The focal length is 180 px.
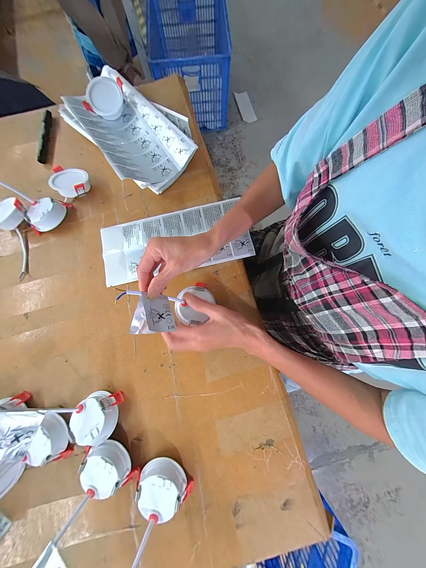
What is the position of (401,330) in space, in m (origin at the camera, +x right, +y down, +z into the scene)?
(0.163, 0.040, 0.157)

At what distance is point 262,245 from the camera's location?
1.553 ft

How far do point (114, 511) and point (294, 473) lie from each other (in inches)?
11.24

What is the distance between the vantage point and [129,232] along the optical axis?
0.373 meters

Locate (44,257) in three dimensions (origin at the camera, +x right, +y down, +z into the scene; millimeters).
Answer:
(-344, -54, 369)

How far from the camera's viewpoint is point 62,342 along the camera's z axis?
0.331 meters

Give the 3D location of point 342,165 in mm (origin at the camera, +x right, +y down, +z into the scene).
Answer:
(130, -119, 182)

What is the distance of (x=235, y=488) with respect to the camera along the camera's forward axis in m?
0.280

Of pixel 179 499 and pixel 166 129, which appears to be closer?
pixel 179 499

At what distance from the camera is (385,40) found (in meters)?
0.136

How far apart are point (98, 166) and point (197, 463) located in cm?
61.8

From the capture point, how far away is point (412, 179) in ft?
0.471

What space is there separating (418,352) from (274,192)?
275 mm

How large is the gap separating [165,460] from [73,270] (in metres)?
0.368

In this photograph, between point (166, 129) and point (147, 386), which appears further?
point (166, 129)

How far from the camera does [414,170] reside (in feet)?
0.467

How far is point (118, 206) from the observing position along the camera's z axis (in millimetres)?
389

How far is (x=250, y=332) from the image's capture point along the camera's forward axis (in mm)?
270

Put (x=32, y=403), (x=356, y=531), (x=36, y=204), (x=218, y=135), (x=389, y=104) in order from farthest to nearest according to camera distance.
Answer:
(x=218, y=135) > (x=356, y=531) > (x=36, y=204) > (x=32, y=403) > (x=389, y=104)

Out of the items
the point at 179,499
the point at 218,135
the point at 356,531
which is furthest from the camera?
the point at 218,135

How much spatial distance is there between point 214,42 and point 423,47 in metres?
2.231

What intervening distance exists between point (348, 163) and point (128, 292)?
27.6cm

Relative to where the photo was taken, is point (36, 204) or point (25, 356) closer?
point (25, 356)
